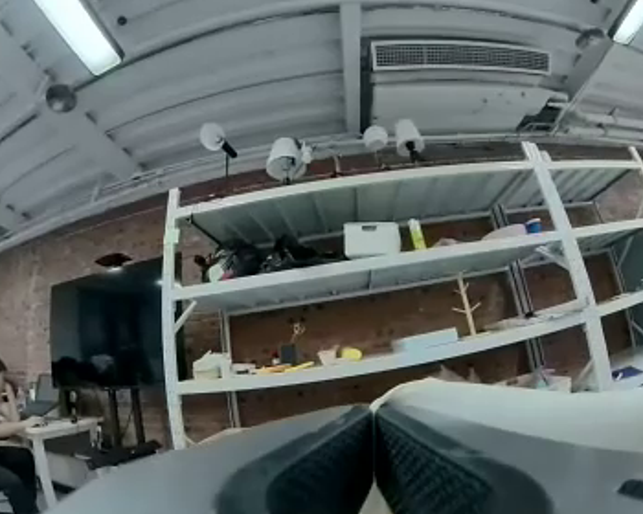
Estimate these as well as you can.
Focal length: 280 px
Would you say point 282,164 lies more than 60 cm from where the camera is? yep
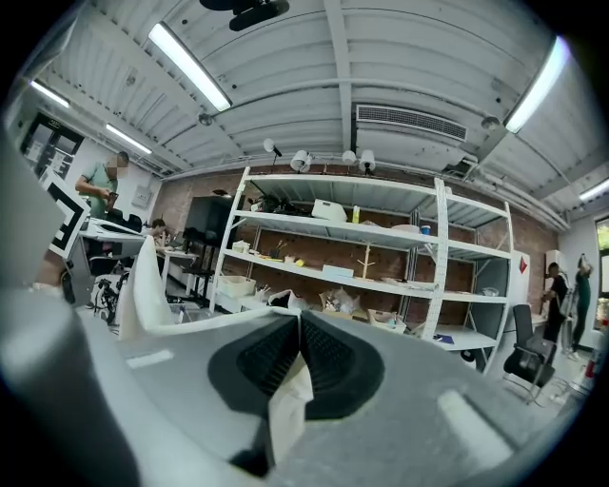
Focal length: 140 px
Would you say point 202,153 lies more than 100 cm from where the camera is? yep
